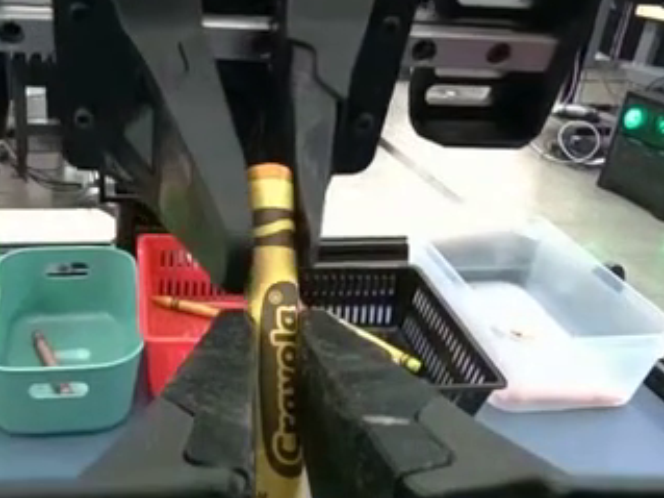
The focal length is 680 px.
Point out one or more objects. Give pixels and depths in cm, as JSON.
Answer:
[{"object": "black basket", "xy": [409, 303], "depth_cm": 55.6}, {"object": "yellow paper-wrapped crayon", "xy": [271, 386], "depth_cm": 9.9}]

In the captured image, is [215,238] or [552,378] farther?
[552,378]

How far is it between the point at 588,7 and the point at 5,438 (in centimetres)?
38.1

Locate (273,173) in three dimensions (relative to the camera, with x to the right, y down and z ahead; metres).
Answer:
(-0.010, -0.013, 0.114)

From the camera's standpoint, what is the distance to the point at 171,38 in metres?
0.128

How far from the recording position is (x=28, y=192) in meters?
2.279

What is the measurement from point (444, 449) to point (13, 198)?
2.429 meters

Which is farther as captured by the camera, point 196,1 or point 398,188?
point 398,188

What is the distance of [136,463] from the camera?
0.059 m

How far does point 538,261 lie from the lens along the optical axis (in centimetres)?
64.6

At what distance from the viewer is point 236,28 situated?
16.2cm

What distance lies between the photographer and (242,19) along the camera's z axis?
16.6 cm

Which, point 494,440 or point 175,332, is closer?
point 494,440

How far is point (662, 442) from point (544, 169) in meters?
3.489

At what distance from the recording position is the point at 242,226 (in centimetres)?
10.5

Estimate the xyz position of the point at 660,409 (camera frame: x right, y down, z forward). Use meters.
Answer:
(0.228, 0.113, 0.529)

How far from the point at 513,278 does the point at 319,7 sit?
549mm

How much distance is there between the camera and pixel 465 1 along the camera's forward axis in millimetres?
188
